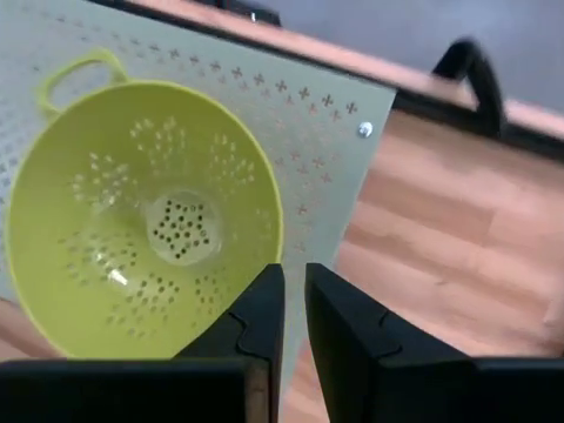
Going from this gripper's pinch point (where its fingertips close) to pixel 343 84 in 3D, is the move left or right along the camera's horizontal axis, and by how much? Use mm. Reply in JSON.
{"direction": "right", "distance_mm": 34}

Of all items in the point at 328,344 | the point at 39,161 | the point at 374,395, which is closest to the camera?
the point at 374,395

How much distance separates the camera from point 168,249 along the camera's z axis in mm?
251

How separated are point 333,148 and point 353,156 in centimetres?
1.4

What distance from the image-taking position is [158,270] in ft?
0.805

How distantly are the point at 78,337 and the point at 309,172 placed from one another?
16.4 cm

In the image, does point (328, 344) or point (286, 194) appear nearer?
point (328, 344)

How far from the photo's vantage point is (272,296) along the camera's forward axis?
81 mm

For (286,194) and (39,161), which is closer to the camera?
(39,161)

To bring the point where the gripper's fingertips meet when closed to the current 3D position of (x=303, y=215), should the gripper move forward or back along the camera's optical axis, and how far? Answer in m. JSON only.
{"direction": "forward", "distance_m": 0.138}

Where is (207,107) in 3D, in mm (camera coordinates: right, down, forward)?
(-38, -52, 189)

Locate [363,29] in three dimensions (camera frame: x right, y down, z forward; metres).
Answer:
(0.086, -0.192, 0.405)

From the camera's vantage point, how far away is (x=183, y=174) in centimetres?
23.9

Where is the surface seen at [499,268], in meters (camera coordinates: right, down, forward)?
(0.209, 0.055, 0.374)

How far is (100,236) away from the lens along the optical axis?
0.233 meters

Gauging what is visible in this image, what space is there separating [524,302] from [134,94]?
38.5cm

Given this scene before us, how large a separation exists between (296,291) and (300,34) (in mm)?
282

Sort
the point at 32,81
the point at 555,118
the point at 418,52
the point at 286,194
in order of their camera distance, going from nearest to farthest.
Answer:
the point at 286,194 < the point at 32,81 < the point at 555,118 < the point at 418,52

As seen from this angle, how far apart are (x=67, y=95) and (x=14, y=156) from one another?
6.2 centimetres

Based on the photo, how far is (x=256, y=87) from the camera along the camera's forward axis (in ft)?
0.832

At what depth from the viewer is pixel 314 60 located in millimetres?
394

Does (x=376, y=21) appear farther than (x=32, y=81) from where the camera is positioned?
Yes

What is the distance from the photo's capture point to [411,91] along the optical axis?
1.248ft

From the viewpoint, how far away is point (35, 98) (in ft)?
0.893

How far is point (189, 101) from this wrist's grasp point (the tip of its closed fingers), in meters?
0.122

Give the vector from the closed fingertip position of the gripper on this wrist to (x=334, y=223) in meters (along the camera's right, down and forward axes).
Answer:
(0.028, -0.011, 0.135)

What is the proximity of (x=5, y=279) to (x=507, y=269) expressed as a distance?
1.427 feet
